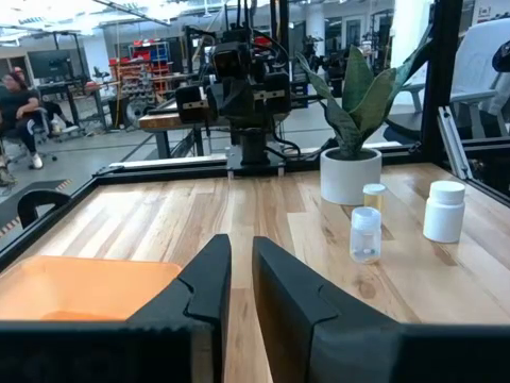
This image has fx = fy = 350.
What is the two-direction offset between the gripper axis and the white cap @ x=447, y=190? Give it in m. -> 0.271 meters right; 0.080 meters down.
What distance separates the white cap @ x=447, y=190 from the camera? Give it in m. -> 0.409 meters.
